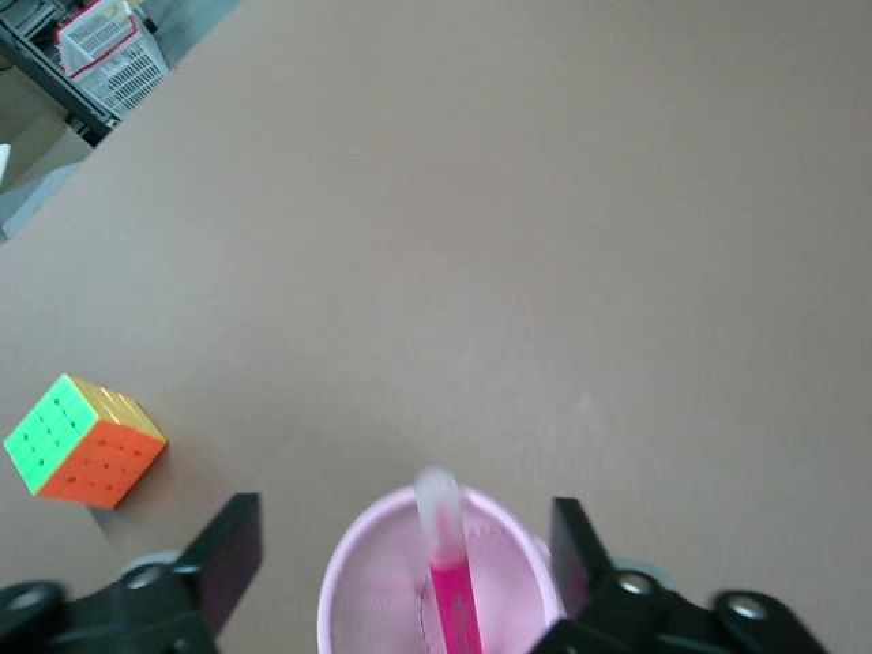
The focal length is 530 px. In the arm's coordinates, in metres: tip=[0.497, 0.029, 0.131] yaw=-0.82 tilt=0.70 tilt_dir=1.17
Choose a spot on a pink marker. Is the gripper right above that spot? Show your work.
Pink marker: at (450, 581)
Going straight down, the gripper lands at: (445, 549)
Gap right in the picture ≈ -0.002 m
Gap up in the picture ≈ -0.009 m
Picture right, in the arm's axes = (cos(yaw), sin(yaw)) = (cos(-0.82), sin(-0.82)) = (0.682, -0.731)
Picture up, in the arm's axes = (-sin(yaw), cos(yaw)) = (0.731, 0.682)
Move = gap right × picture right + gap up × picture up = -0.002 × (0.682, -0.731) + (-0.009) × (0.731, 0.682) = (-0.008, -0.005) m
Goal = tip + move = (0.497, 0.029) + (-0.008, -0.005) = (0.489, 0.024) m
Distance to move = √((-0.008)² + (-0.005)²) = 0.009 m
Lined up (within 0.02 m)? 0.009 < 0.02, so yes
